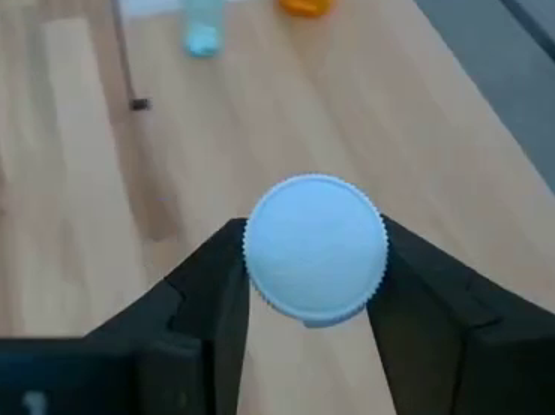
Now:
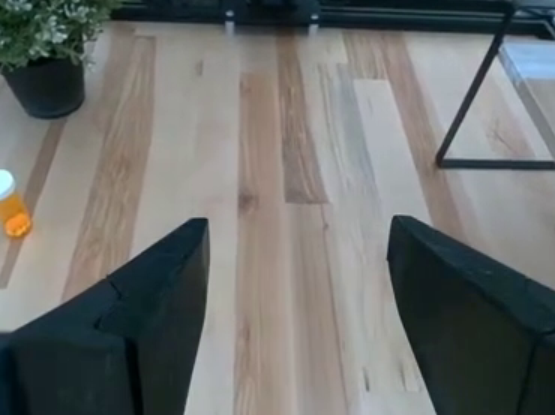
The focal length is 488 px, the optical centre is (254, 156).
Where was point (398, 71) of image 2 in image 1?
[97, 2]
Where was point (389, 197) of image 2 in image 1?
[75, 157]
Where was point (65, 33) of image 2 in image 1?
out of view
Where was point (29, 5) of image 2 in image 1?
out of view
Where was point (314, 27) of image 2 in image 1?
out of view
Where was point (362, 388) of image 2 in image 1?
hidden
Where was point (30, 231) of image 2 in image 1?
out of view
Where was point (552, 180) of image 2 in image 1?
hidden
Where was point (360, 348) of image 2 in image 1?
hidden
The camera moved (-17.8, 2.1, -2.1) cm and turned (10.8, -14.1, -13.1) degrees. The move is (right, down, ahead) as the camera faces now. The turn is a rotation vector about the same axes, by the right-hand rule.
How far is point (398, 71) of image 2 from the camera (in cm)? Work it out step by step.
Match in image 1: (97, 2)
Lens distortion: small
With the camera's turn undone = (97, 2) rotated by (-10.8, 14.1, 13.1) degrees = (251, 87)
Shift in x = 251 - 398 = -147 px
Pixels from centre = 251 - 254 = -3 px
Depth = (focal length * move right - pixels from centre * move ahead) / shift = (488 * (-17.8) - (-3) * (-2.1)) / (-147) = (-8686.4 - 6.3) / (-147) = -8692.7 / (-147) = 59.1 cm
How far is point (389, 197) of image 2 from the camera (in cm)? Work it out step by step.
Match in image 1: (75, 157)
Lens distortion: small
With the camera's turn undone = (75, 157) rotated by (-10.8, 14.1, 13.1) degrees = (194, 221)
Shift in x = 194 - 389 = -195 px
Pixels from centre = 194 - 254 = -60 px
Depth = (focal length * move right - pixels from centre * move ahead) / shift = (488 * (-17.8) - (-60) * (-2.1)) / (-195) = (-8686.4 - 126) / (-195) = -8812.4 / (-195) = 45.2 cm
